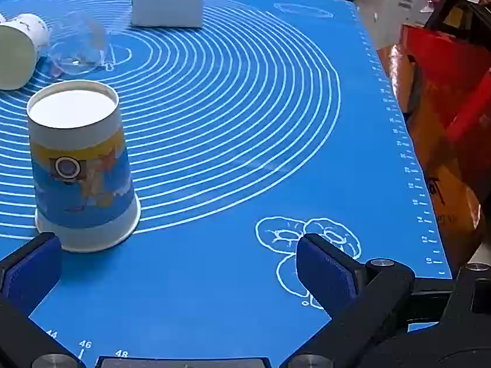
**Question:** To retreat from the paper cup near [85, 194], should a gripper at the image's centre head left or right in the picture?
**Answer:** right

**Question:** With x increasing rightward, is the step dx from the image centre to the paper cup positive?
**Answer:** no

